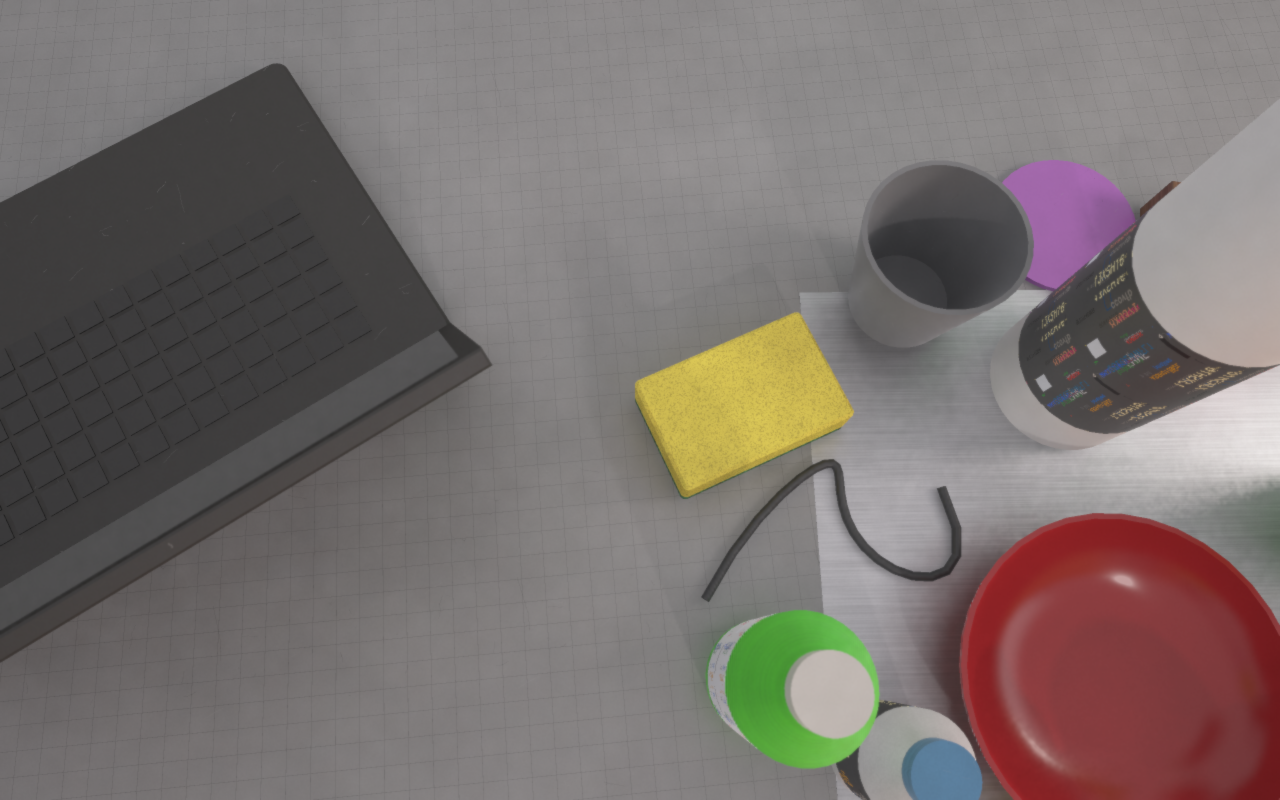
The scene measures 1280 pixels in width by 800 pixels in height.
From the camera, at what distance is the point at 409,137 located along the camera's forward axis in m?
0.565

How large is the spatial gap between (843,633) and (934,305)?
10.12 inches

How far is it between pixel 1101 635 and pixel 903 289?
0.754 ft

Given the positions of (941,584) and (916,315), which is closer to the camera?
(916,315)

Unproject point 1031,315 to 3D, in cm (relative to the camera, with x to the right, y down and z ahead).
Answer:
(22.3, -4.8, 47.9)

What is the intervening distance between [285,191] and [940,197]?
15.93 inches

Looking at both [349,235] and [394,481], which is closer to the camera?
[394,481]

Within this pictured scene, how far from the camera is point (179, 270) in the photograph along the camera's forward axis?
1.713 ft

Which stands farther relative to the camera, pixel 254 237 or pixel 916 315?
pixel 254 237

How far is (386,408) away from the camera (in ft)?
1.000

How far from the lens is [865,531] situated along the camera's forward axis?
49.2 cm

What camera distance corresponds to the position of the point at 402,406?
0.306 metres

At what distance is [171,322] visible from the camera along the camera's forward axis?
0.512m

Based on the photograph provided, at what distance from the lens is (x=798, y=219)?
550 millimetres

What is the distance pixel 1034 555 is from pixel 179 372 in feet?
1.659

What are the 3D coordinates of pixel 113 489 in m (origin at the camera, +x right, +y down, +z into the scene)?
(-0.303, 0.051, 0.484)

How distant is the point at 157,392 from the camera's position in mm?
500

